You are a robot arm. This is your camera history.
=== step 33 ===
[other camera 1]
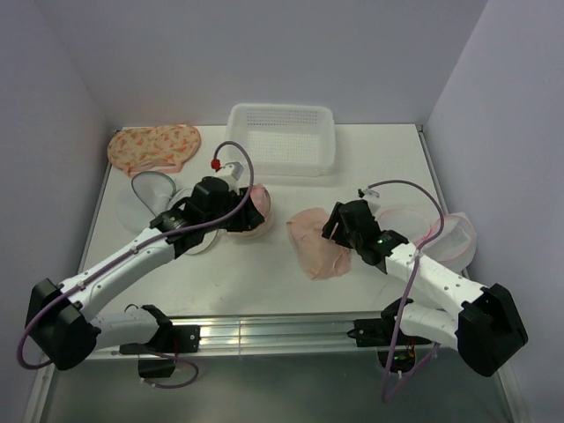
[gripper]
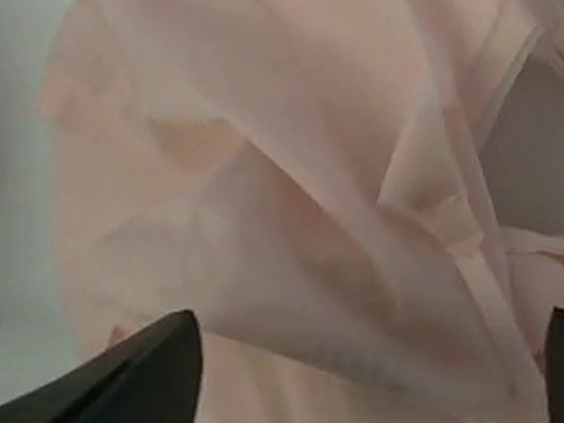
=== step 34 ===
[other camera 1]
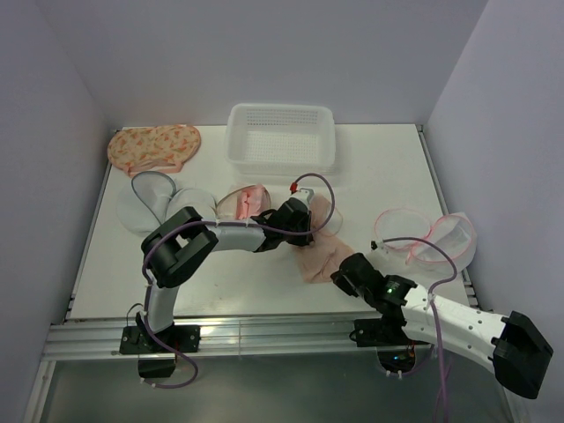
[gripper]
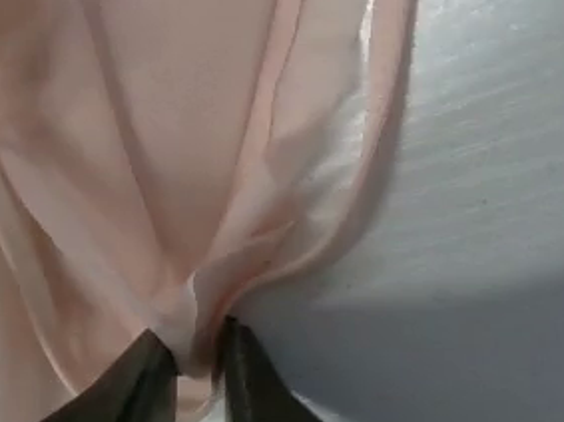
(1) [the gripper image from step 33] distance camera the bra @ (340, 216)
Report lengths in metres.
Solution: 0.173 metres
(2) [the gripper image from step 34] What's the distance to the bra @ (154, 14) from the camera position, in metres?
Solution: 0.138 metres
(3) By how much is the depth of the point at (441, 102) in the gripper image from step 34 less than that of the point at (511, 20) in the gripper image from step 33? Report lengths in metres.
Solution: 0.064 metres
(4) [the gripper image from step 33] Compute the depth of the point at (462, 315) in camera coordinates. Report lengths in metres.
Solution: 0.179 metres
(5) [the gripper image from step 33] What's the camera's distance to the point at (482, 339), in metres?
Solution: 0.182 metres
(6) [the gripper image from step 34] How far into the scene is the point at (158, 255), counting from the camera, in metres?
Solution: 0.150 metres
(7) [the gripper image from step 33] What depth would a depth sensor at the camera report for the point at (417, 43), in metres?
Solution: 0.179 metres
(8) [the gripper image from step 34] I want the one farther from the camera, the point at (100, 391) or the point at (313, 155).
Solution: the point at (313, 155)
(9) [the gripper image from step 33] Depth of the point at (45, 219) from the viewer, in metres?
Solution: 0.286 metres
